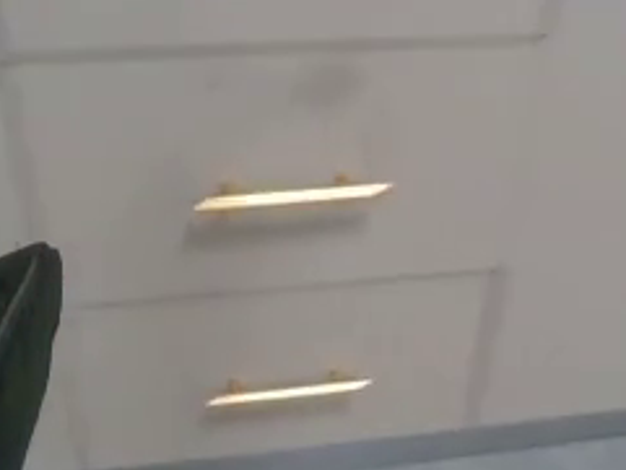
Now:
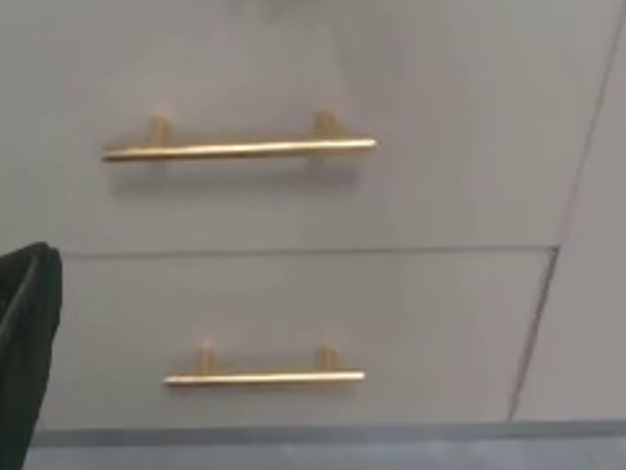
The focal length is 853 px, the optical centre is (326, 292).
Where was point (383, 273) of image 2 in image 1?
[376, 298]
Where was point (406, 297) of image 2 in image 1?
[391, 317]
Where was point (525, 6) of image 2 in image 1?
[471, 95]
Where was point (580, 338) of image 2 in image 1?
[514, 344]
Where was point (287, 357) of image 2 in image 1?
[301, 378]
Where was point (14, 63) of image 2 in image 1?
[137, 147]
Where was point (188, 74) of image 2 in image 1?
[255, 149]
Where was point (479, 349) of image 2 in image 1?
[442, 359]
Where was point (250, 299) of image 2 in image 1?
[278, 328]
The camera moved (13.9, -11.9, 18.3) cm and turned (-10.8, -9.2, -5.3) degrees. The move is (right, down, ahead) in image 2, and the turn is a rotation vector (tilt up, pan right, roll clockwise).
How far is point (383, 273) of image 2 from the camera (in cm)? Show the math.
In image 1: (376, 298)
Lens distortion: small
Without the rotation = (376, 298) rotated by (10.8, 9.2, 5.3) degrees = (525, 145)
Shift in x = 525 - 383 = 142 px
Pixels from centre = 525 - 326 = 199 px
Depth = (focal length * move right - pixels from centre * move ahead) / shift = (853 * 13.9 - 199 * 18.3) / 142 = (11856.7 - 3641.7) / 142 = 8215 / 142 = 57.9 cm
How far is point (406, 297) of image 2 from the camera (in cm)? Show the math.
In image 1: (391, 317)
Lens distortion: small
Without the rotation = (391, 317) rotated by (10.8, 9.2, 5.3) degrees = (538, 166)
Shift in x = 538 - 406 = 132 px
Pixels from centre = 538 - 326 = 212 px
Depth = (focal length * move right - pixels from centre * move ahead) / shift = (853 * 13.9 - 212 * 18.3) / 132 = (11856.7 - 3879.6) / 132 = 7977.1 / 132 = 60.4 cm
